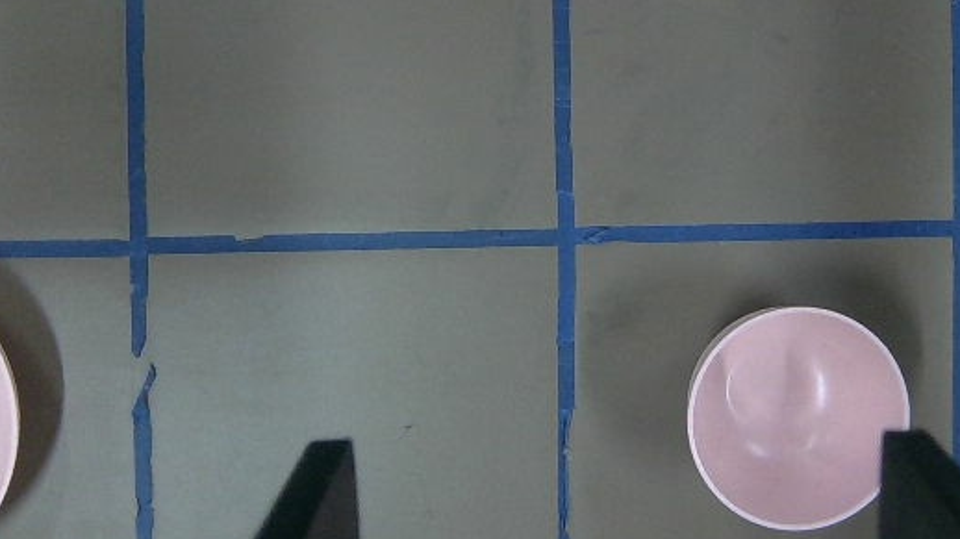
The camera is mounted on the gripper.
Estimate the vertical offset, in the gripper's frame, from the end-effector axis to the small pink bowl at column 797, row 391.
The gripper's vertical error to the small pink bowl at column 797, row 391, expressed in its own frame, is 122 millimeters down.

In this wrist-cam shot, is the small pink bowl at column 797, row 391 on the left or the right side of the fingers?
Horizontally, the small pink bowl at column 797, row 391 is offset from the gripper to the right.

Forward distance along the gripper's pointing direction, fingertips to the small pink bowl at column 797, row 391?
The along-axis distance from the fingertips to the small pink bowl at column 797, row 391 works out to 334 millimeters.

